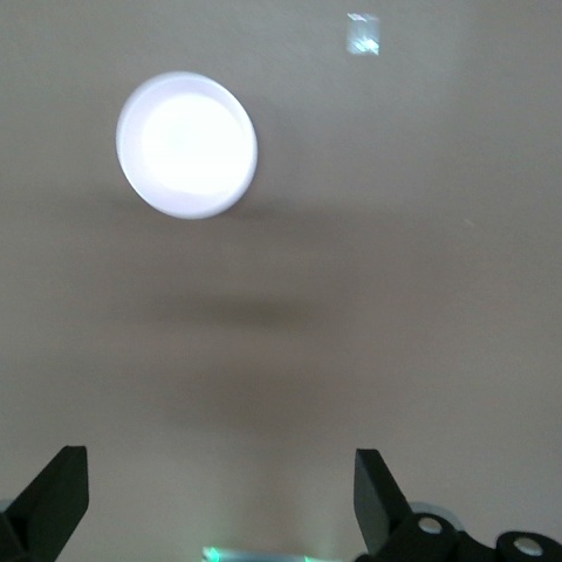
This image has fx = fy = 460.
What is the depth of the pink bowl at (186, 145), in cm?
40.2
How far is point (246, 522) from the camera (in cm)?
60.9
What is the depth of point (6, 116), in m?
0.43
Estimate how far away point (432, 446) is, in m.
0.56
